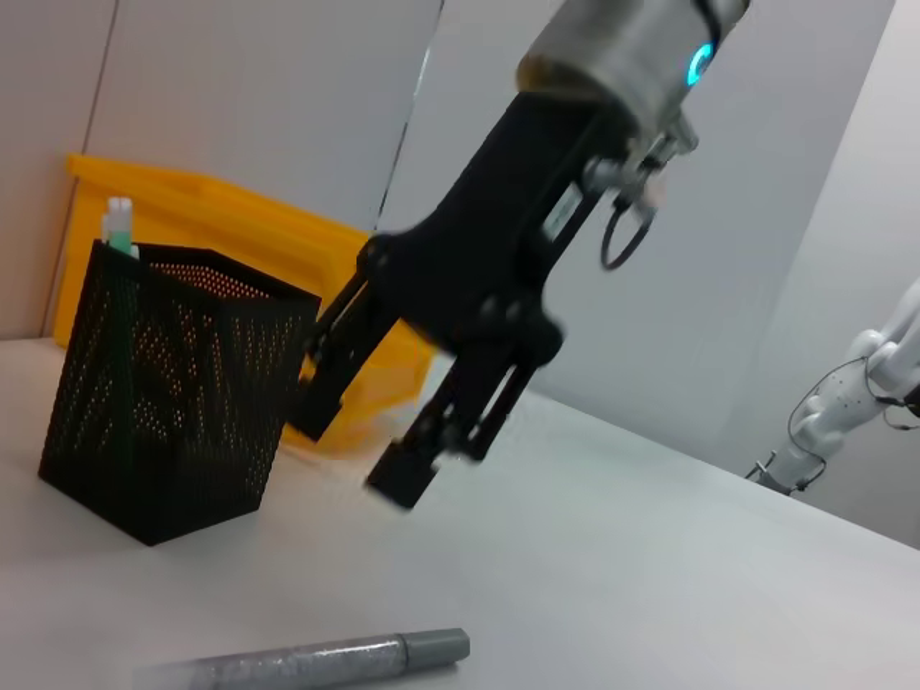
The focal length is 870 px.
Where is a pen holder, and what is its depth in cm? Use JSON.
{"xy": [187, 351], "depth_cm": 35.0}
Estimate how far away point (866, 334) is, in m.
2.183
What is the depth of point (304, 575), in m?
0.381
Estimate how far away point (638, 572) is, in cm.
50.4
